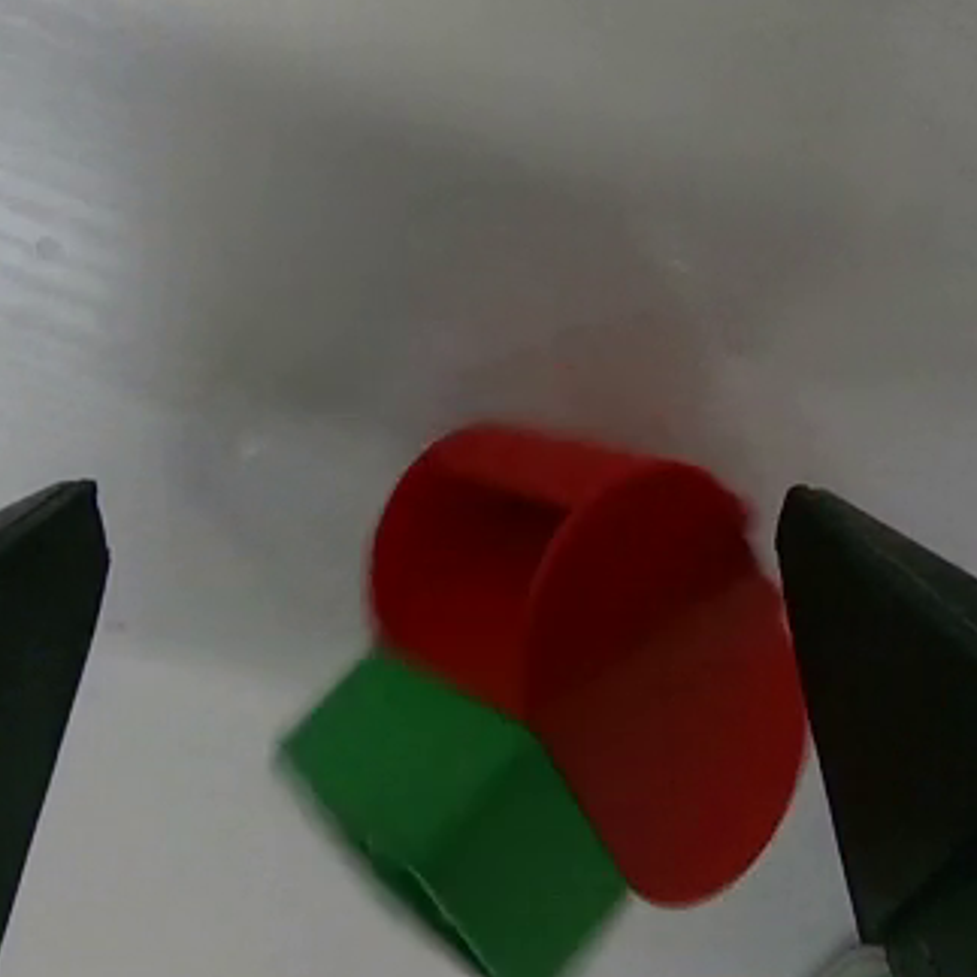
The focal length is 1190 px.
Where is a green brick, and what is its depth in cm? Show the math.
Location: (434, 784)
Edge pixels: (336, 690), (588, 942)
Size in the image = sqrt((588 - 336)^2 + (942 - 690)^2) = 356 px
True size: about 4.4 cm
Distance from the camera = focal length * true size / size in the image = 1190 * 4.4 / 356 = 14.7 cm
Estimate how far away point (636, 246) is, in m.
0.16
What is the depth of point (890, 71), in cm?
14.8
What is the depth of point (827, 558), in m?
0.13
